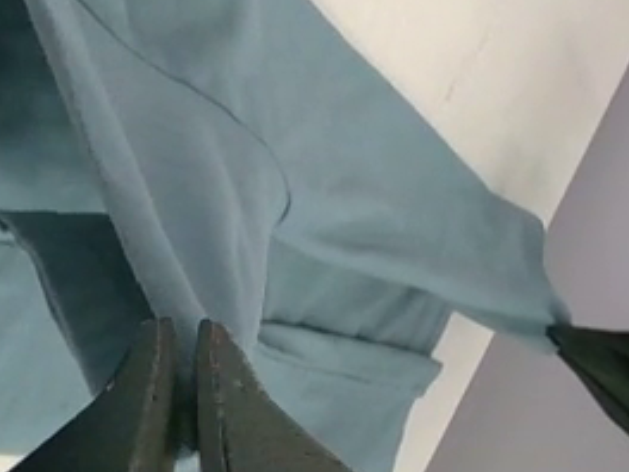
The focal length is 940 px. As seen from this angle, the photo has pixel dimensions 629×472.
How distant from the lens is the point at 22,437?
38.8cm

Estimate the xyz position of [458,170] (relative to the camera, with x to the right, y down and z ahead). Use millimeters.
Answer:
(94, -44, 642)

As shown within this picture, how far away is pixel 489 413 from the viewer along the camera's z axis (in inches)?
34.87

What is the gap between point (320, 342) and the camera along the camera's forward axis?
22.61 inches

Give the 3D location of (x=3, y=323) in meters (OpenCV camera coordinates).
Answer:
(-0.120, 0.033, 0.349)

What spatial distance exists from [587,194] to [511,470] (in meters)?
0.268

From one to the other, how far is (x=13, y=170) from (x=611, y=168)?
70.5 centimetres

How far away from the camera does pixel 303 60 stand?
458mm

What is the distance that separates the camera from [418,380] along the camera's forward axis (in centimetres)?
72.2

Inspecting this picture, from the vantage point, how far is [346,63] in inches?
19.46

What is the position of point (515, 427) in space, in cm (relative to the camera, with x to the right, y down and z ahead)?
(18.0, 17.4, 87.5)

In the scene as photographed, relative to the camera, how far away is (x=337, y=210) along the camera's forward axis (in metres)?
0.518

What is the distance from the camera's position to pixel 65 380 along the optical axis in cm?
39.1

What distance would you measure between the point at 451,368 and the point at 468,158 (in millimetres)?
210

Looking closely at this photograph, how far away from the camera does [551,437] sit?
0.863 metres
